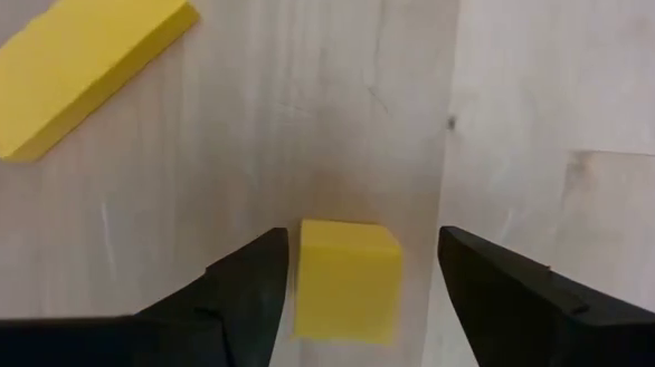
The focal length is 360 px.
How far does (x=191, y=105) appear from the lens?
4.66 inches

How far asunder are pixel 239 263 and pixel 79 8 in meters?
0.091

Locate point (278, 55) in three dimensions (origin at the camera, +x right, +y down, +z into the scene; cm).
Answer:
(-1.6, -4.2, 11.8)

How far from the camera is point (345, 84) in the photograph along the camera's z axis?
4.71 inches

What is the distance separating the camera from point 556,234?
5.07 inches

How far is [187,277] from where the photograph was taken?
0.412 feet

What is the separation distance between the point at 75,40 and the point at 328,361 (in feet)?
0.435

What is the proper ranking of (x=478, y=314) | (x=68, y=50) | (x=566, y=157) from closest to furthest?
(x=478, y=314)
(x=68, y=50)
(x=566, y=157)

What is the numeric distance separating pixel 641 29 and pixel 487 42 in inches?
2.12

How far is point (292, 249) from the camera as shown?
0.406ft

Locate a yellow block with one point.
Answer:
[348,279]

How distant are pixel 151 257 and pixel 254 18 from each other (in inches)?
3.43

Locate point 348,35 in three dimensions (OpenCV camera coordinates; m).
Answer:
(0.007, -0.049, 0.118)

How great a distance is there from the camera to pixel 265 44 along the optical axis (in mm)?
117

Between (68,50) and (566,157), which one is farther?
(566,157)

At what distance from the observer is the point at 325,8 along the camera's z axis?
116mm

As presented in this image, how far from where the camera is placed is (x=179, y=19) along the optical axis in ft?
0.363

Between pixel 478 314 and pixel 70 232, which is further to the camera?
pixel 70 232
